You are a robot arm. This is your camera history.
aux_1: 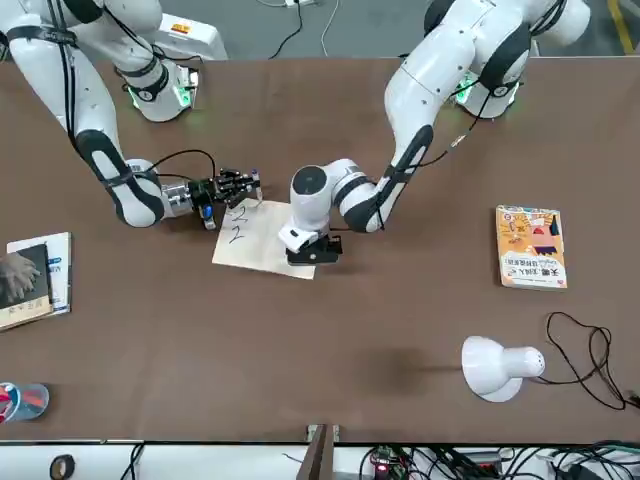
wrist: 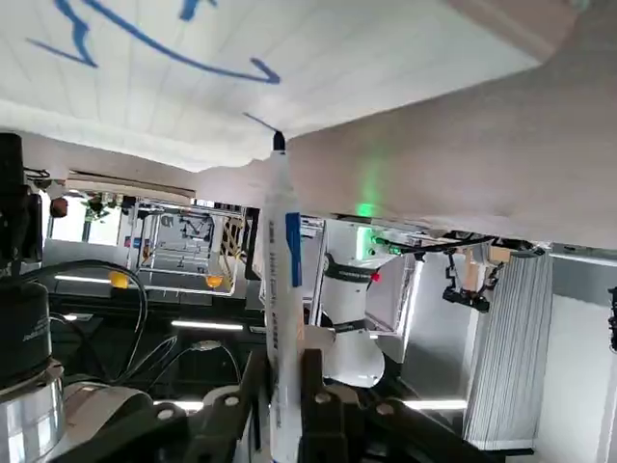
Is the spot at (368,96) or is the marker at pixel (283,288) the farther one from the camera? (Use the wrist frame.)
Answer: The marker at pixel (283,288) is more distant.
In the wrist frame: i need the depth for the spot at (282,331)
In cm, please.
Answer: The depth is 13.3 cm.
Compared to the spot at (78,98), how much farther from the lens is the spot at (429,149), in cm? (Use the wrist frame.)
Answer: It's 4.3 cm deeper.
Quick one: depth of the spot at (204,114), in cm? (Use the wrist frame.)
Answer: Around 11.4 cm.
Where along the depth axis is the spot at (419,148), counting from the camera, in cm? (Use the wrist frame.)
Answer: The camera is 15.6 cm from the spot at (419,148).
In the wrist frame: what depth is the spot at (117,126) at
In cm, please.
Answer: 14.6 cm, roughly.
